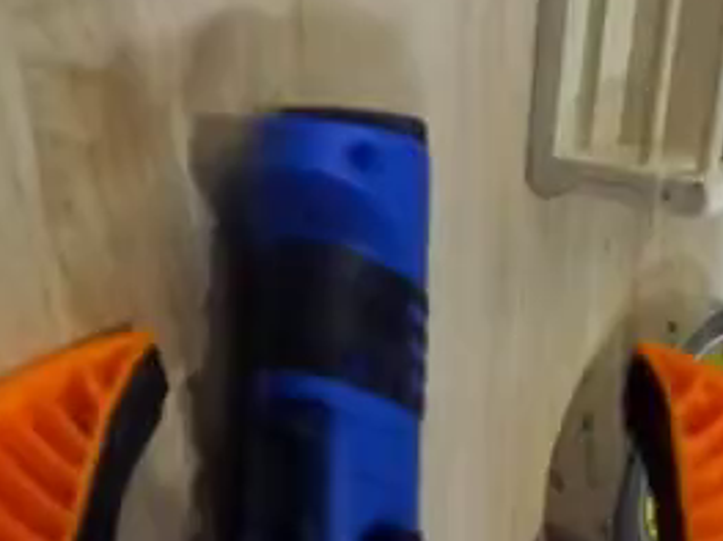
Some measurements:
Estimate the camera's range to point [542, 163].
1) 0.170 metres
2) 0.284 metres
2
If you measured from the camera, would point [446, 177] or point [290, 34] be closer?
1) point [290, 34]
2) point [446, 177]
1
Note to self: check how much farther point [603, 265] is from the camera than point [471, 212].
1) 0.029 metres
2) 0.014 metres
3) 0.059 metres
3
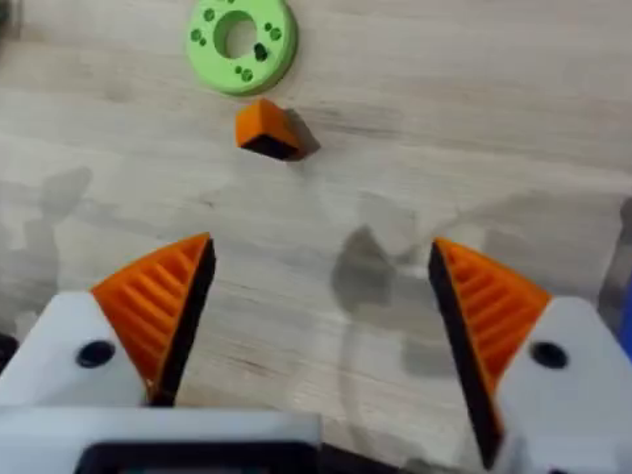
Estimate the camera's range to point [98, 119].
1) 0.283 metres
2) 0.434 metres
2
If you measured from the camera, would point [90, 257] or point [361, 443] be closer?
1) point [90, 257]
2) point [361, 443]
2
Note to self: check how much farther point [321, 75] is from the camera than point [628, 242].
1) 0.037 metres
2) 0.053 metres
2
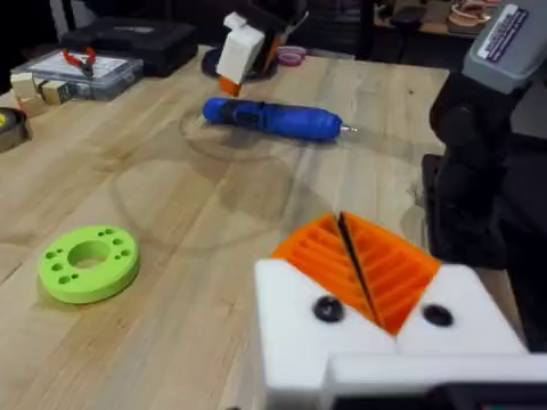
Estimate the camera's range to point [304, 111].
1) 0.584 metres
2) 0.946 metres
1
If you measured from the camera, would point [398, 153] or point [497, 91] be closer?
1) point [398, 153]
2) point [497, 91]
2
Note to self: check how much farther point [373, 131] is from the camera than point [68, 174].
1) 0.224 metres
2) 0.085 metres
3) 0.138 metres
3
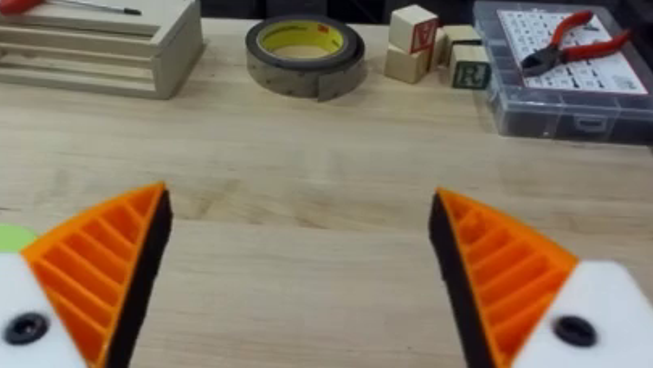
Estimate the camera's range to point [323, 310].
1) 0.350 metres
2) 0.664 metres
1
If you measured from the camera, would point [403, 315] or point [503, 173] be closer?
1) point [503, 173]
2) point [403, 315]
2
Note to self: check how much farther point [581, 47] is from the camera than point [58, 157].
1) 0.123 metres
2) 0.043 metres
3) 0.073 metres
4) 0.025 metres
3
